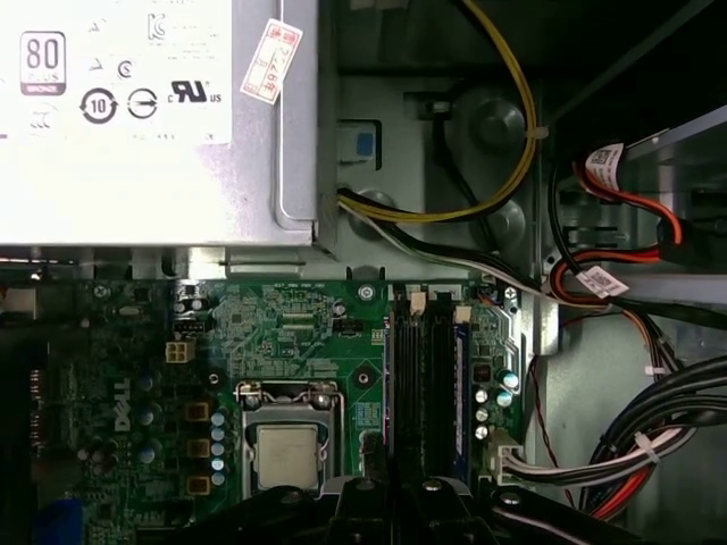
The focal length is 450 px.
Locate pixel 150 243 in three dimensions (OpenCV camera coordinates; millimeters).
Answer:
(-40, -6, 84)

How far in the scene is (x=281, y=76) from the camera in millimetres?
84

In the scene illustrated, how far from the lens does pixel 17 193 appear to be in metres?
0.084

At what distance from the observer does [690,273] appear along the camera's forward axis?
0.139m

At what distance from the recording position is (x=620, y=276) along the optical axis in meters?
0.159

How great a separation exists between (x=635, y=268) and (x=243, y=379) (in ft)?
0.590

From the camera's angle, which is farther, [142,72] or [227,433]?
[227,433]

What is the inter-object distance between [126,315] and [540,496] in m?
0.203

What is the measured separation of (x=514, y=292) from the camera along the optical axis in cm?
22.6

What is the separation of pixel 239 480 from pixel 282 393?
0.049 m

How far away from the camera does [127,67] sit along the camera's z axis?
8.3 cm

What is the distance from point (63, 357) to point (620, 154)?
268mm

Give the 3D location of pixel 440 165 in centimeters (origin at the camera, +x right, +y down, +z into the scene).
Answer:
(4.1, -5.9, 23.8)

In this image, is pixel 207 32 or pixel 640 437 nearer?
pixel 207 32

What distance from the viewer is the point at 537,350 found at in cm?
23.6

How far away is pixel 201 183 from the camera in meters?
0.084

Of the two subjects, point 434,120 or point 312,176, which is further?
point 434,120

